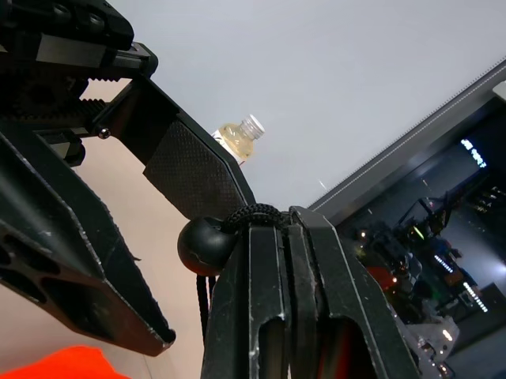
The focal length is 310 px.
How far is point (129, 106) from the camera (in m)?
0.128
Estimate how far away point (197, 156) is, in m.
0.115
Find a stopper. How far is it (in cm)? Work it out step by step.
Pixel: (202, 246)
Edge pixels: (191, 270), (218, 219)
Size in pixels = √((218 − 191)² + (270 − 219)²) = 58 px
Real size ≈ 1.5 cm
Depth = focal length × real size ÷ size in pixels = 310 × 1.5 ÷ 58 = 8.0 cm
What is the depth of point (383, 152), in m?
0.707
